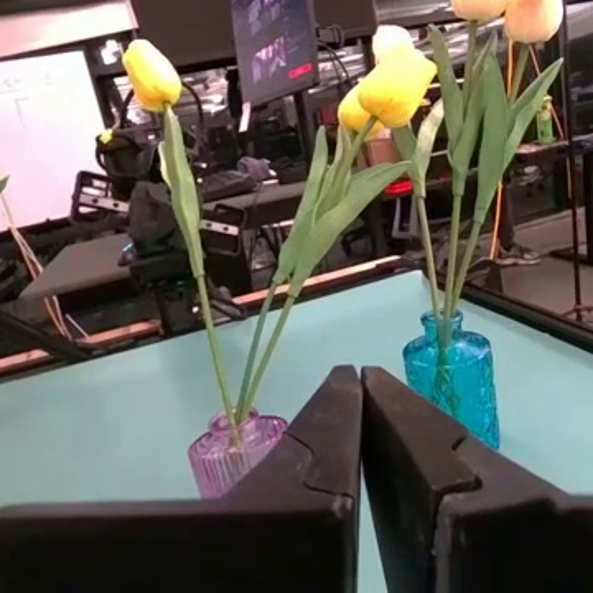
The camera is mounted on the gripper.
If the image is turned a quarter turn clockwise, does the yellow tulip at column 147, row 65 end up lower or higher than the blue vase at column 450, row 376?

Higher.

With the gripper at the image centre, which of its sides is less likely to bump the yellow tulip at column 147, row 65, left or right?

Right.

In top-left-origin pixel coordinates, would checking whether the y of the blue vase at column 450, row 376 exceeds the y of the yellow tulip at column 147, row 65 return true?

Yes.

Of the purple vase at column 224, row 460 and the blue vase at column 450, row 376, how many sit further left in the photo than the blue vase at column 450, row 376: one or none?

One.

